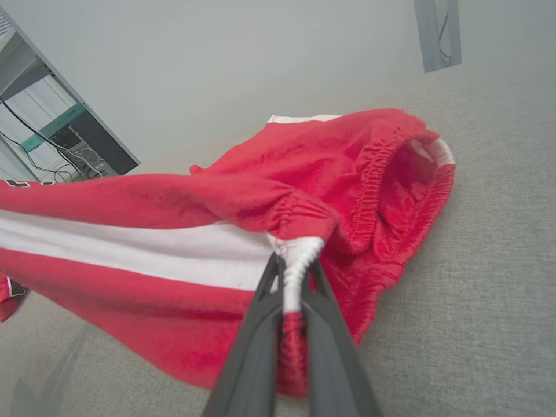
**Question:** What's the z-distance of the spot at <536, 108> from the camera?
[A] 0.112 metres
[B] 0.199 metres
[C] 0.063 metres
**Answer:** B

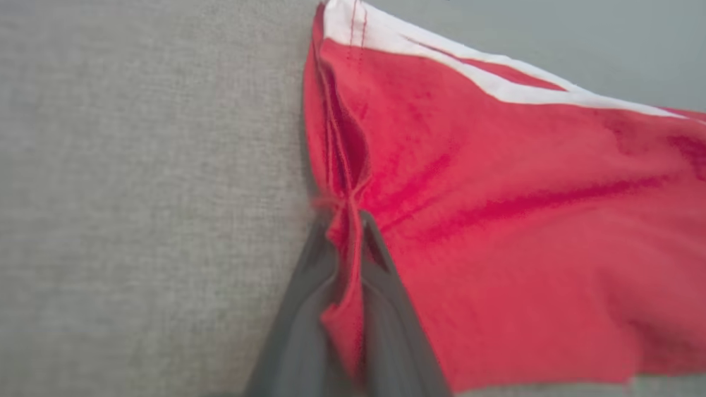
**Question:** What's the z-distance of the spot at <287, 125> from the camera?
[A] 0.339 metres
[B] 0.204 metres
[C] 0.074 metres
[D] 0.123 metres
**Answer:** D

